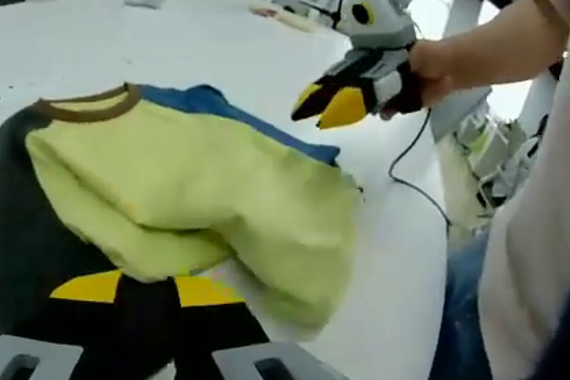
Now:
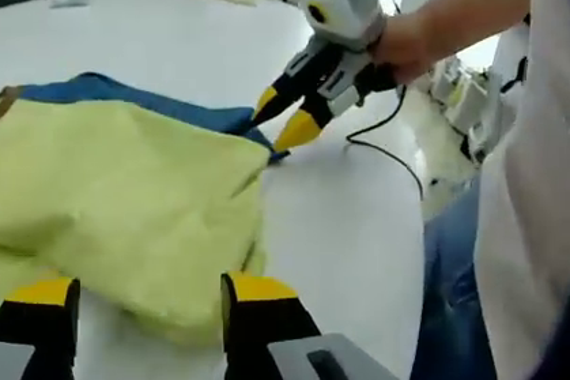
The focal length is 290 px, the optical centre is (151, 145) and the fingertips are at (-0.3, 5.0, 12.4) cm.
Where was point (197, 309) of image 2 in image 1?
[326, 300]
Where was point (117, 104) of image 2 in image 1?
[235, 123]
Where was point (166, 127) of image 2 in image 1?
[282, 151]
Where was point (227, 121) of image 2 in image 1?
[322, 155]
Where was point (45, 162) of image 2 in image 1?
[188, 166]
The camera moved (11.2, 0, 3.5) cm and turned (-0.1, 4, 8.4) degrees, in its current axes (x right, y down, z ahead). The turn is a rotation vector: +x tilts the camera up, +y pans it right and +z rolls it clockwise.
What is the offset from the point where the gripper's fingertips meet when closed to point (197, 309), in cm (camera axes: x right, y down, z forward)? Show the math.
Same point in image 1: (326, 300)
Lens distortion: too large to triangulate
Depth by eye ≈ 12.5 cm
Right of the camera ≈ 2.3 cm
Down from the camera ≈ 8.1 cm
From the fingertips = (right, down, depth) - fingertips = (2.3, 8.1, 12.5) - (-0.3, 5.0, 12.4) = (2.6, 3.1, 0.1) cm
Between the fingers? no
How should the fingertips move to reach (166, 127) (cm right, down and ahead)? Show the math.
Same point in image 1: (282, 151)
Lens distortion: too large to triangulate
Depth by eye ≈ 28.0 cm
Right of the camera = (x - centre x) × depth / focal length = (166 - 151) × 28.0 / 290 = 1.4 cm
Down from the camera = (y - centre y) × depth / focal length = (127 - 145) × 28.0 / 290 = -1.7 cm
From the fingertips = (right, down, depth) - fingertips = (1.4, -1.7, 28.0) - (-0.3, 5.0, 12.4) = (1.7, -6.7, 15.6) cm
Between the fingers? no
